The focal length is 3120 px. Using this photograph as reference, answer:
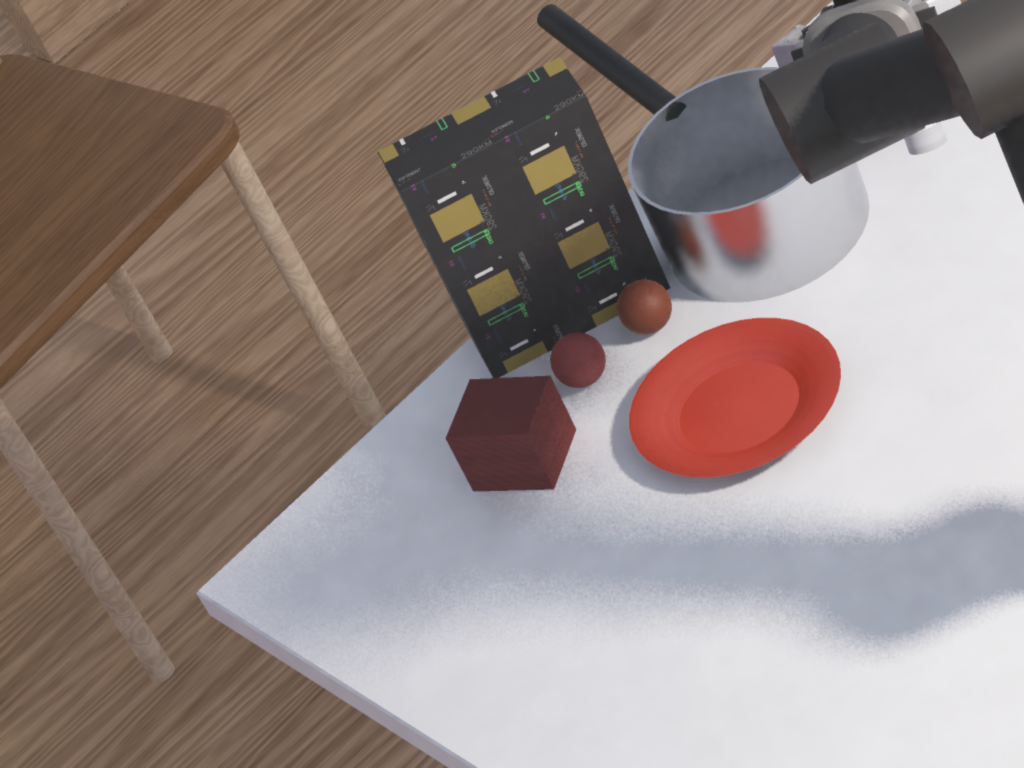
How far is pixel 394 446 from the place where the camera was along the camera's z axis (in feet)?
7.99

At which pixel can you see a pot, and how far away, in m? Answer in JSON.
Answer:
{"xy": [721, 170], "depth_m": 2.516}

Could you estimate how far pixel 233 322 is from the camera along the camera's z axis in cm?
376.6

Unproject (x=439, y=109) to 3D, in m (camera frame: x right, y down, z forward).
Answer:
(-0.091, -0.346, 3.931)

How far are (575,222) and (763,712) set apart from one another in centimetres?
46.4

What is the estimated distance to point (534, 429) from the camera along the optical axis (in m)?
2.31

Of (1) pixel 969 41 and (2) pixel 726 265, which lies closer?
(1) pixel 969 41

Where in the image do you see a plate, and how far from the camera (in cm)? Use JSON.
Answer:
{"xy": [735, 397], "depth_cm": 233.0}

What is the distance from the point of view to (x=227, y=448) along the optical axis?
141.63 inches

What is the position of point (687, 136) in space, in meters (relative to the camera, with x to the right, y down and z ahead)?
(0.140, -0.197, 2.486)

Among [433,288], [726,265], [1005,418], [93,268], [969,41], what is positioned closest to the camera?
[969,41]

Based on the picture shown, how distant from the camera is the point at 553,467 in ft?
7.66

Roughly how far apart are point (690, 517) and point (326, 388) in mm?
1396

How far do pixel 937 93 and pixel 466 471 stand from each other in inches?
22.75

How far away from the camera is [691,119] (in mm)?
2480

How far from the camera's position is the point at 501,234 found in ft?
7.79

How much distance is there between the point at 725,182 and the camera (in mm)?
2518

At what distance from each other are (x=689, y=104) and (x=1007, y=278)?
0.31 meters

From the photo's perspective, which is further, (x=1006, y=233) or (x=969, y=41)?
(x=1006, y=233)
